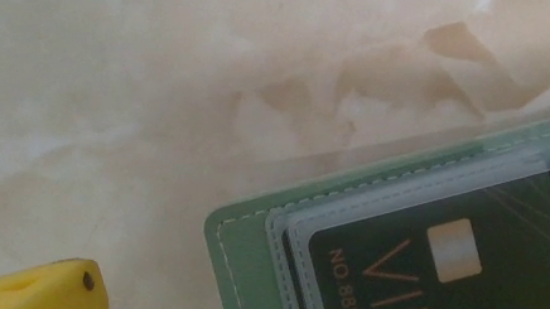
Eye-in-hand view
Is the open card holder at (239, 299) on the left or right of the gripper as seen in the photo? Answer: left
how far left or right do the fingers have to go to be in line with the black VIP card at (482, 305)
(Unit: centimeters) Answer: right 2.4 cm
